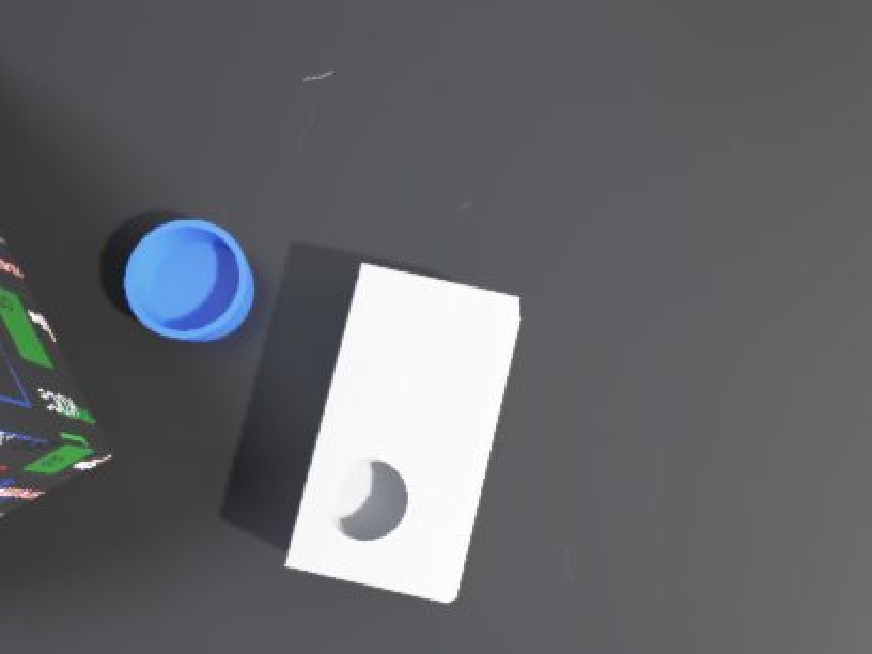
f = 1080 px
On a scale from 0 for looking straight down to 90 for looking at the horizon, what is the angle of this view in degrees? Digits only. 13
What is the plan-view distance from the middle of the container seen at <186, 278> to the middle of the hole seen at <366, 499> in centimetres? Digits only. 7.5
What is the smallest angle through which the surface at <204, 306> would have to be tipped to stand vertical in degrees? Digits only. 90
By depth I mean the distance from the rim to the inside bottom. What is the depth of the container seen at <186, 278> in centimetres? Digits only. 1.0
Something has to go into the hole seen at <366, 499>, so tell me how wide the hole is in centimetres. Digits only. 2.0
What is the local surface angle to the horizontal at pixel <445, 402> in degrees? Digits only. 0
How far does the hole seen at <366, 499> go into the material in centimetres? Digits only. 1.2
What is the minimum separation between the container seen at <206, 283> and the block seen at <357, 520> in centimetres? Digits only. 3.0
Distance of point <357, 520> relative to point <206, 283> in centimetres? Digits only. 7.7
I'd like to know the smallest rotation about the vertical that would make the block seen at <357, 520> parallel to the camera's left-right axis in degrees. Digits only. 76
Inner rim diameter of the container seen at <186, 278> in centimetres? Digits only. 2.7
